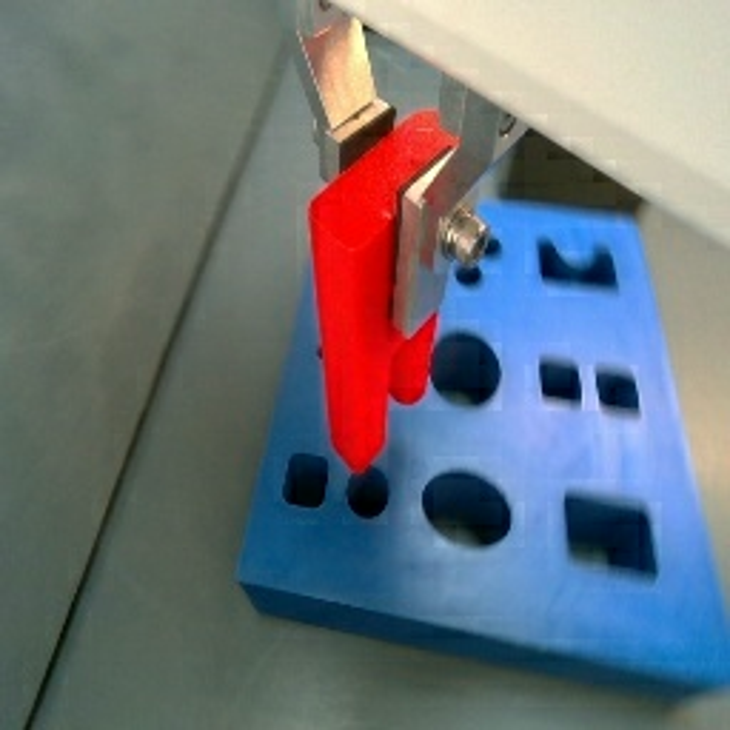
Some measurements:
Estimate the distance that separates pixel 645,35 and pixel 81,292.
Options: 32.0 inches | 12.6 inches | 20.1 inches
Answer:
12.6 inches
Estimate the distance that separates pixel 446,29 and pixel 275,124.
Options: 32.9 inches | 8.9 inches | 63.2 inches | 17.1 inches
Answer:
17.1 inches
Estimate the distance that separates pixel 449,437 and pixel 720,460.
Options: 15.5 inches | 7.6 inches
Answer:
7.6 inches
